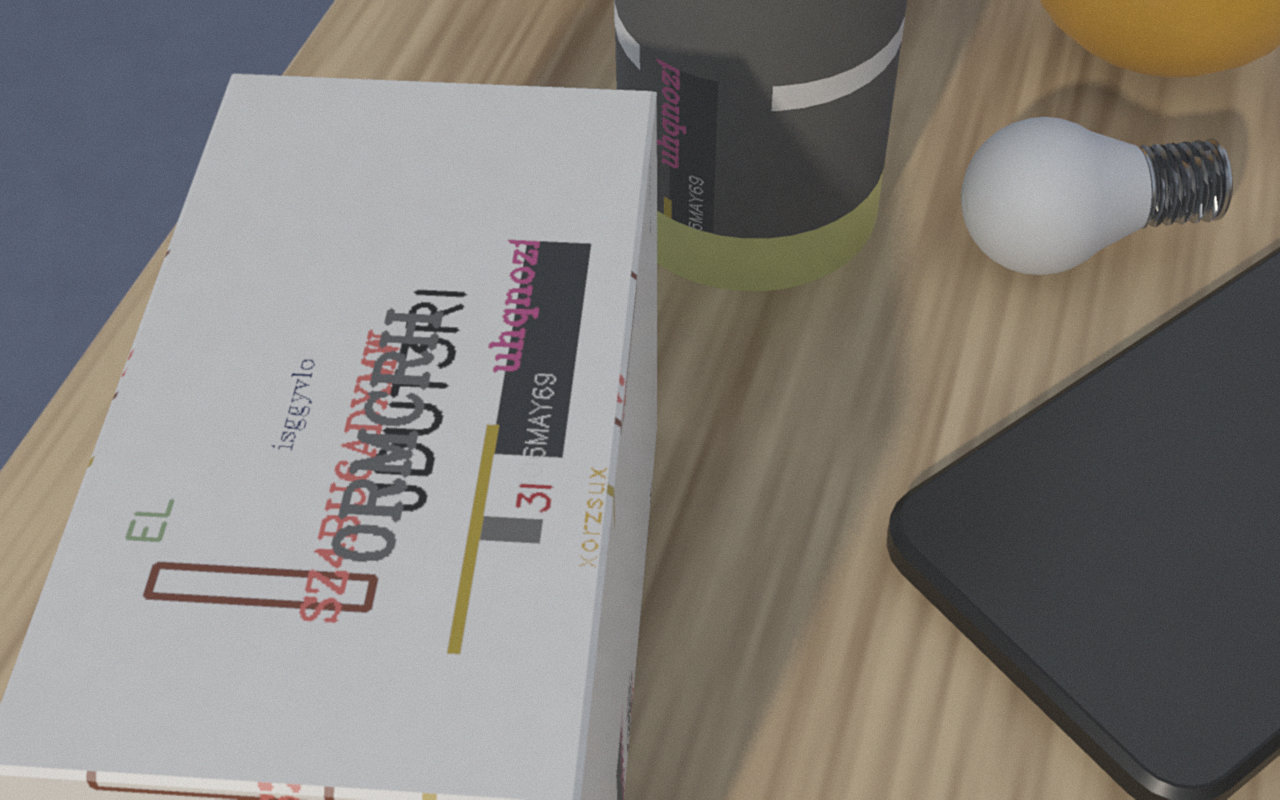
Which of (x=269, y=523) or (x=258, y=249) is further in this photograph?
(x=258, y=249)

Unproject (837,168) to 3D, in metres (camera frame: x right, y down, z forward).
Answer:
(0.038, -0.044, 0.317)

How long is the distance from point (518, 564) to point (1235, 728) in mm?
132

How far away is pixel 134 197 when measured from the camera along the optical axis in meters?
1.567

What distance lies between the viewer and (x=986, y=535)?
287 millimetres

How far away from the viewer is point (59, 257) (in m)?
1.516

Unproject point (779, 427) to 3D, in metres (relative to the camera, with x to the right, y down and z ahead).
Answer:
(0.026, 0.005, 0.314)

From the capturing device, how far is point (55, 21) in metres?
1.744

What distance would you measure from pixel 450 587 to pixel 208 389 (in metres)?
0.045

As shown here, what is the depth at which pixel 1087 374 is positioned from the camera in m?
0.312

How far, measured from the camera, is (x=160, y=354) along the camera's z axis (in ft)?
0.712

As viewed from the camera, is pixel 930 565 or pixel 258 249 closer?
pixel 258 249

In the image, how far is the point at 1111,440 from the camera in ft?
0.986

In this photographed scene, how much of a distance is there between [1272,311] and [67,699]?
0.237m

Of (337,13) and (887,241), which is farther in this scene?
(337,13)

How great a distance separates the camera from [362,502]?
20.1cm

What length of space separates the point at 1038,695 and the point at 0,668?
17.5 centimetres
